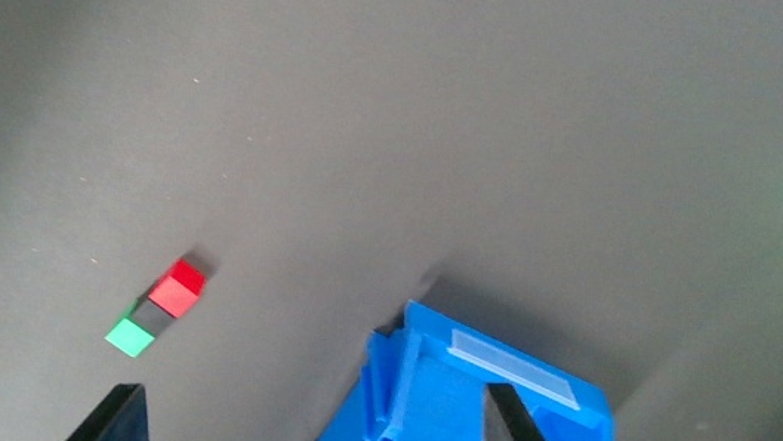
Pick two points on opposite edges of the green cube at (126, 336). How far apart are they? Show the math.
Actual size ≈ 3.7 cm
Opposite edges: (114, 327), (144, 349)
Apparent size = √((144 - 114)² + (349 - 327)²) = 37 px
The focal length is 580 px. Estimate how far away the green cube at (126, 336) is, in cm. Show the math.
Depth = focal length × actual size / apparent size = 580 × 3.7 / 37 = 58.0 cm
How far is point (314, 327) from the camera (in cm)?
62.3
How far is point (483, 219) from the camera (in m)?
0.580
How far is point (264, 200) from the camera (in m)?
0.560
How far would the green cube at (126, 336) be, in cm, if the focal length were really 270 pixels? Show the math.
Depth = focal length × actual size / apparent size = 270 × 3.7 / 37 = 27.0 cm
